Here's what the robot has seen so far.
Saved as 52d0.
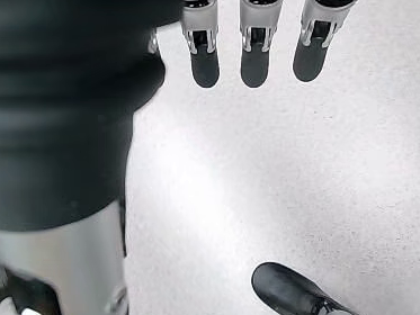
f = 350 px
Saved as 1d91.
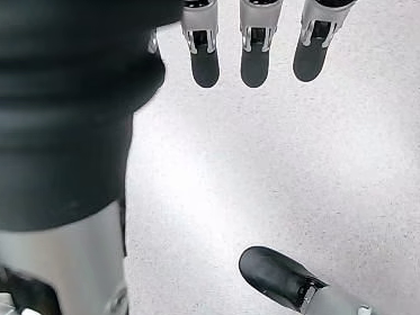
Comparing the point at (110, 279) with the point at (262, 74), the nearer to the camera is the point at (110, 279).
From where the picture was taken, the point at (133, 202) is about 64.5 centimeters away.
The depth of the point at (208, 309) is 56.2 centimeters.
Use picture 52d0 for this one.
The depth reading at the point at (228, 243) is 61.0 centimeters.
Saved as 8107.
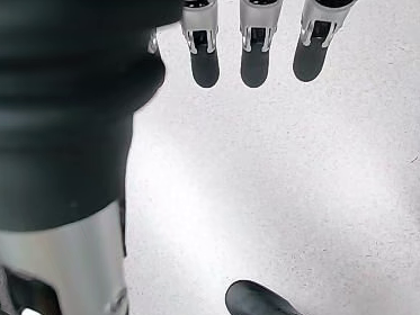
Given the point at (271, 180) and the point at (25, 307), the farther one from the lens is the point at (271, 180).
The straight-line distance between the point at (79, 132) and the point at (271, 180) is 59.8 centimeters.
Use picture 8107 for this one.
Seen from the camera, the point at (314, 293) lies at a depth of 56.7 centimeters.
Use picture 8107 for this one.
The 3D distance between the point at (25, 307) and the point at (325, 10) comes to 15.7 centimeters.
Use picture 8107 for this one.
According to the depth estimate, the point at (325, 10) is 15.6 centimeters from the camera.
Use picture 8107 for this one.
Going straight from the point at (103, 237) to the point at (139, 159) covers 63.2 centimeters.
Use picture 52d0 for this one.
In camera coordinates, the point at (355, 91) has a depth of 67.2 centimeters.
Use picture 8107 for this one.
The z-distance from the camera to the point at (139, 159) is 71.6 centimeters.
